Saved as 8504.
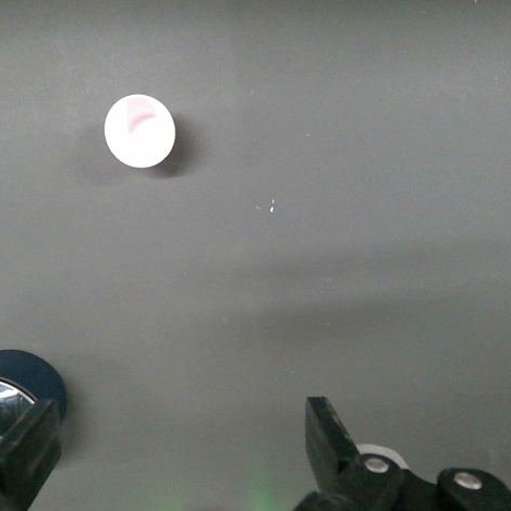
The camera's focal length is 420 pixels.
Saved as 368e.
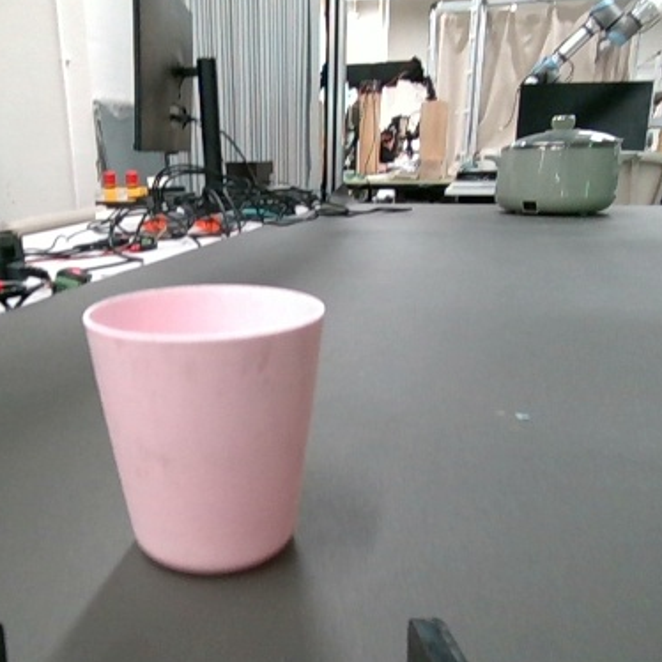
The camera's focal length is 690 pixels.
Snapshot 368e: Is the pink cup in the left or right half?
left
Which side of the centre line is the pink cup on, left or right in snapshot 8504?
left
